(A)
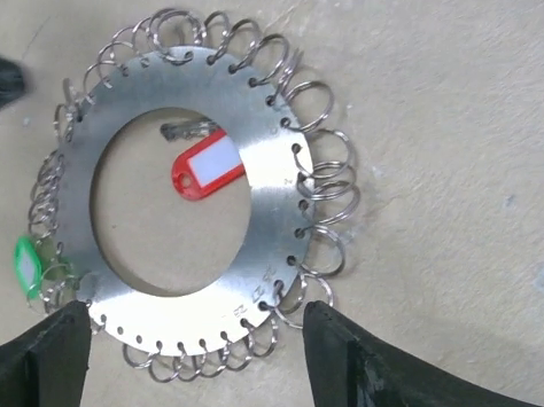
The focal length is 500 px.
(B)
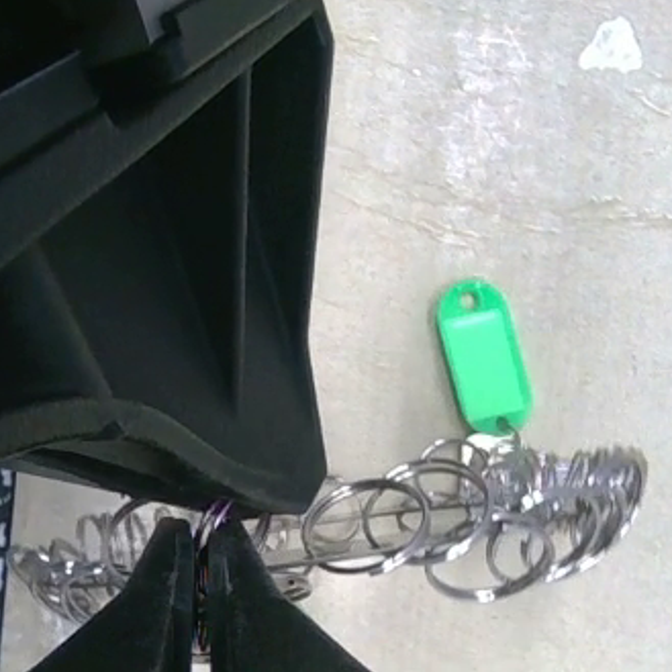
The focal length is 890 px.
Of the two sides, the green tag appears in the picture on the right.
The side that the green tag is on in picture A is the left.
